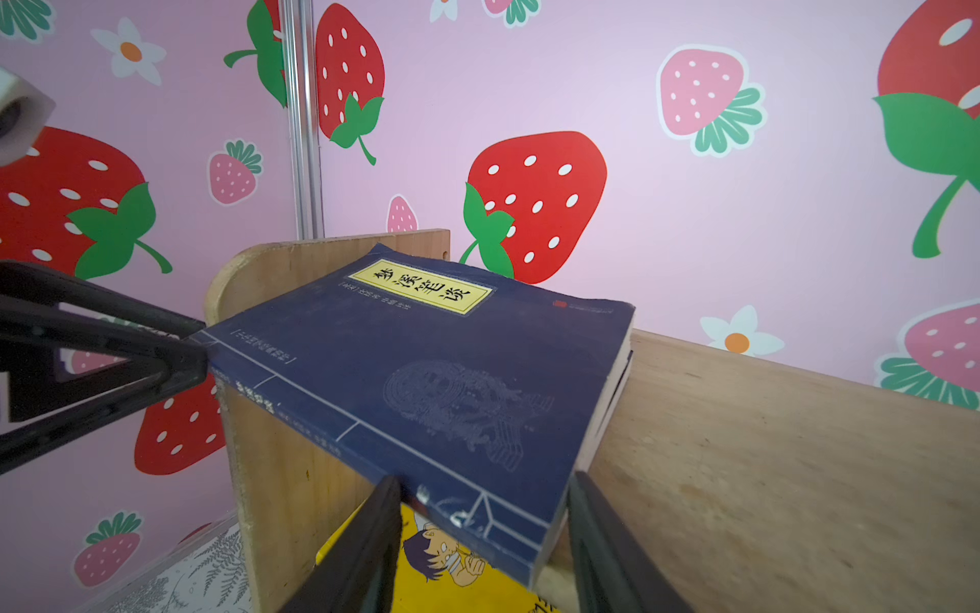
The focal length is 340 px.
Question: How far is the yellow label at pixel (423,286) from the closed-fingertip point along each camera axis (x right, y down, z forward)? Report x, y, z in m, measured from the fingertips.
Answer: -0.035, -0.058, 0.110

